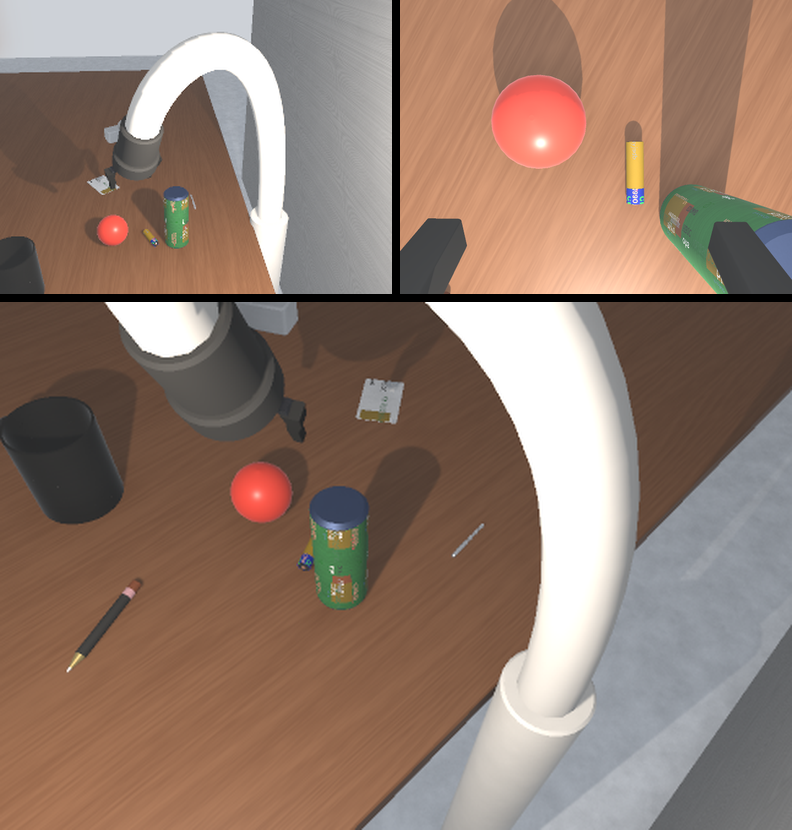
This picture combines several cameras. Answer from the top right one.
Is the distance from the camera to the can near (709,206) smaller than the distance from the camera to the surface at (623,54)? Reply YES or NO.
YES.
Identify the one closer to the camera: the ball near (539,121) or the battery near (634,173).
The ball is in front.
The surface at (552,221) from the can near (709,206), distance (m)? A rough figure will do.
I get 0.13m.
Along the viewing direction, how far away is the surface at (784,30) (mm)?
The depth is 261mm.
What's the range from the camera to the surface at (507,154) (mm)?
The camera is 207mm from the surface at (507,154).
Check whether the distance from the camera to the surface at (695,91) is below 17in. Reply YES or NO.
YES.
